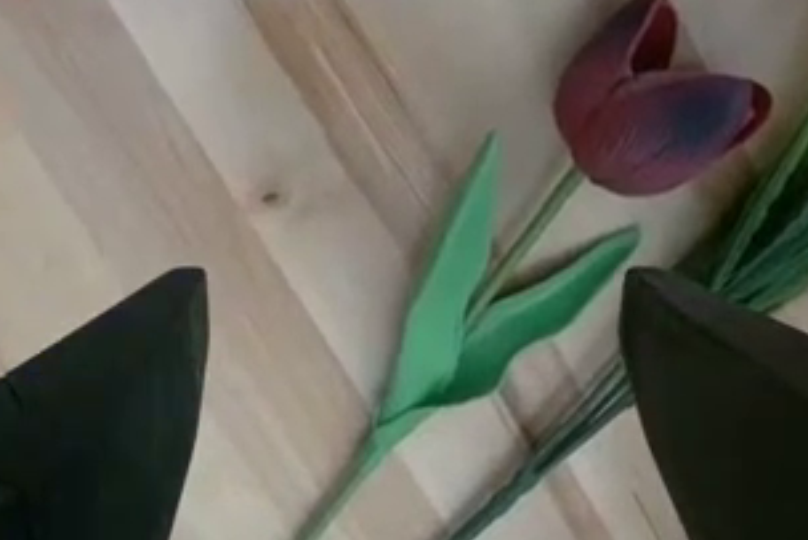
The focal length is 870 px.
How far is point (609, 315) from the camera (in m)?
0.252
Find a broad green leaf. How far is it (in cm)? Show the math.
Position in the image: (431, 331)
Endpoints: (411, 409), (493, 133)
Apparent size = √((493 - 411)² + (409 - 133)²) = 288 px
Real size ≈ 8.3 cm
Distance from the camera = focal length · real size / apparent size = 870 · 8.3 / 288 = 25.1 cm
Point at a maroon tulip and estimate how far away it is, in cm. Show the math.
Position in the image: (652, 121)
Endpoints: (588, 45), (708, 165)
Apparent size = √((708 - 588)² + (165 - 45)²) = 170 px
Real size ≈ 4.2 cm
Distance from the camera = focal length · real size / apparent size = 870 · 4.2 / 170 = 21.5 cm
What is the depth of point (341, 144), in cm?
24.4
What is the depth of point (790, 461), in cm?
7.5
